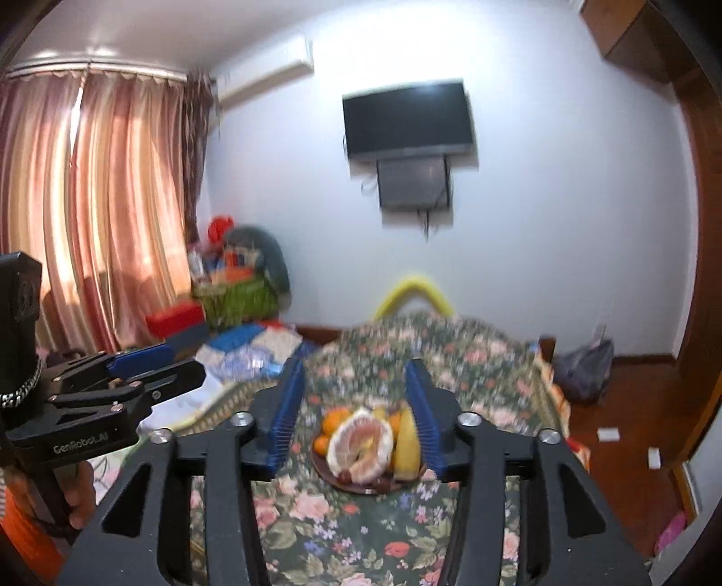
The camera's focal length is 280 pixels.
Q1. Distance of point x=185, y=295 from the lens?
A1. 168.7 cm

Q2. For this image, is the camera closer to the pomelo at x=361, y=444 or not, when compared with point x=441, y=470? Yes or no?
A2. no

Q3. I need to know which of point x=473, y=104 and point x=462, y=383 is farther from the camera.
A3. point x=473, y=104

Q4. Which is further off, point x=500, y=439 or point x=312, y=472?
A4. point x=312, y=472

